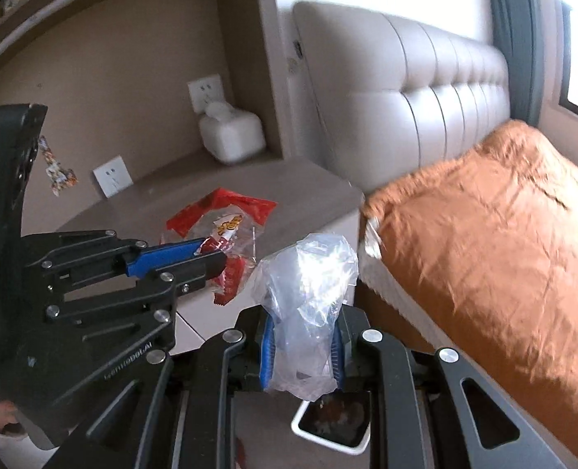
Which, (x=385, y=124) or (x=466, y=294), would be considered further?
(x=385, y=124)

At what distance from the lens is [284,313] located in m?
0.093

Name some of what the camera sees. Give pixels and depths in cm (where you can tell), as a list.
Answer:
- clear plastic bag (307, 311)
- orange-covered bed (508, 246): 54.0 cm
- white bin (336, 422): 68.6 cm

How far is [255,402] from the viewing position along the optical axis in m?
0.830

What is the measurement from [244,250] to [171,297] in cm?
6.5

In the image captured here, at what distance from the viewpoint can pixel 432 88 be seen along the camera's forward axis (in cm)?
68.2

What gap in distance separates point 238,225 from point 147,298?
2.96 inches

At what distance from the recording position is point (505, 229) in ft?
1.916

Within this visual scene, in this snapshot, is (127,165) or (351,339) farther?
(127,165)

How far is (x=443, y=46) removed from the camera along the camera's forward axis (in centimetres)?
61.0

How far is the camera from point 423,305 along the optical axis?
55.2 cm

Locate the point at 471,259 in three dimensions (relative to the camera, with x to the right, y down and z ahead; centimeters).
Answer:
(48.6, 7.1, 54.6)

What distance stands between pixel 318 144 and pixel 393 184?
0.840 ft

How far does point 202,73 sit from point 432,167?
783mm

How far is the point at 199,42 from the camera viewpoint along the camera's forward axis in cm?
44.4

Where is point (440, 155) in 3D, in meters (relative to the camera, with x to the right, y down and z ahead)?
(0.567, -0.295, 0.790)

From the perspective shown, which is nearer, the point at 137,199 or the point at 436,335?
the point at 137,199

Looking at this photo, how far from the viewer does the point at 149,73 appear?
1.408 ft
